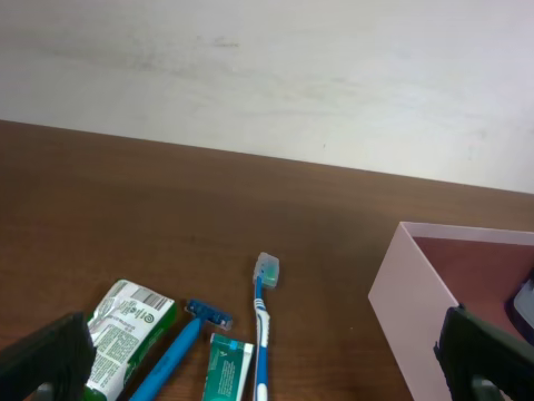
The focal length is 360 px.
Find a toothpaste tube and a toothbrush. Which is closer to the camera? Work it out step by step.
Toothpaste tube: pixel (231, 352), depth ≈ 27.1 cm
Toothbrush: pixel (266, 265), depth ≈ 36.0 cm
Depths: 27.1 < 36.0
Closer to the camera: toothpaste tube
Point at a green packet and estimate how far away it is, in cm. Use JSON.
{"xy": [130, 321], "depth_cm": 25.4}
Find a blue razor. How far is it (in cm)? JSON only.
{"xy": [205, 312], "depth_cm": 30.1}
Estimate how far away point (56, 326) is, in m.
0.082
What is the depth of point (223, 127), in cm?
60.7
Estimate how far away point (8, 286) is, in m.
0.301
